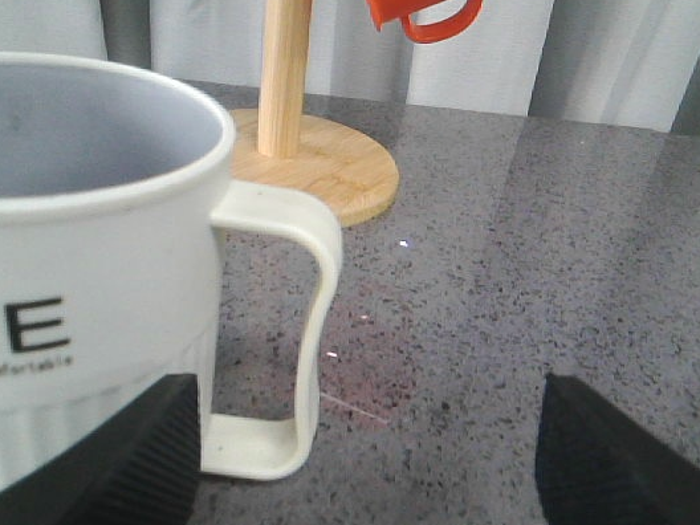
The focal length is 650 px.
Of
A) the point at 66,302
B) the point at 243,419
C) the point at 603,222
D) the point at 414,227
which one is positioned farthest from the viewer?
the point at 603,222

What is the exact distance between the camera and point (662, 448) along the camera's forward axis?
0.276 ft

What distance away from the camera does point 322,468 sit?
190mm

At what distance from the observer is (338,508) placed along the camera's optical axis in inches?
7.05

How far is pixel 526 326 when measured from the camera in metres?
0.26

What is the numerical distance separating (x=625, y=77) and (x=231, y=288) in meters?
0.38

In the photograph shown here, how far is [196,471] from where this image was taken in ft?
0.39

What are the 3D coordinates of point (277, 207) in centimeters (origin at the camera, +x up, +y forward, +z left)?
(1.1, 13.7, 1.5)

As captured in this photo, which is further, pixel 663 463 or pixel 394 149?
pixel 394 149

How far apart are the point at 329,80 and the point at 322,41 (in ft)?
0.09

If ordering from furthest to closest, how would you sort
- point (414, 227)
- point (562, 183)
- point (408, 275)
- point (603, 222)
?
point (562, 183) > point (603, 222) > point (414, 227) > point (408, 275)

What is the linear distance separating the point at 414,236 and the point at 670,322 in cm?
11.9

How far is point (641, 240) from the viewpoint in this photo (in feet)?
1.13

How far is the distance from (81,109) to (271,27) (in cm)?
17.0

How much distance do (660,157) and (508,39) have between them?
138 mm

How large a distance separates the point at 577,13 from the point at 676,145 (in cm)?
12.5

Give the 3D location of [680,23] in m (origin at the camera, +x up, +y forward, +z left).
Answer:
(0.173, 0.469, -0.239)

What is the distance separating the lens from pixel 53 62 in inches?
6.44

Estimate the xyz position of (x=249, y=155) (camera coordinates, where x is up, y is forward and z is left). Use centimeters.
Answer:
(5.6, 34.3, 5.2)

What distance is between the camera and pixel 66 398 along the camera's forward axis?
4.88 inches

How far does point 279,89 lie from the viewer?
33.0 centimetres

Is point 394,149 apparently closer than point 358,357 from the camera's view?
No

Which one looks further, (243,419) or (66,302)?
(243,419)
